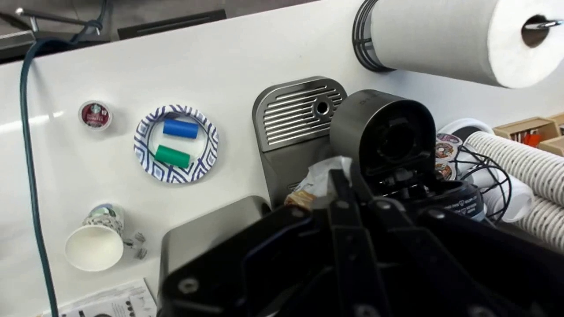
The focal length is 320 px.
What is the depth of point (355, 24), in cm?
66.2
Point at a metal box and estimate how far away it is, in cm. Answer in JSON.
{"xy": [211, 234], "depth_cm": 62.8}
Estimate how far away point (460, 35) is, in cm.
42.6
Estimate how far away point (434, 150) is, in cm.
45.7
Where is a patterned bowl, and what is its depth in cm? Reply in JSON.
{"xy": [175, 142], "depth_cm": 62.7}
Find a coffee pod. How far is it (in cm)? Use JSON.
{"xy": [96, 116], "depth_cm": 53.7}
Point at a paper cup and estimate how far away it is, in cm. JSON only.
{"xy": [95, 247], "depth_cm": 59.3}
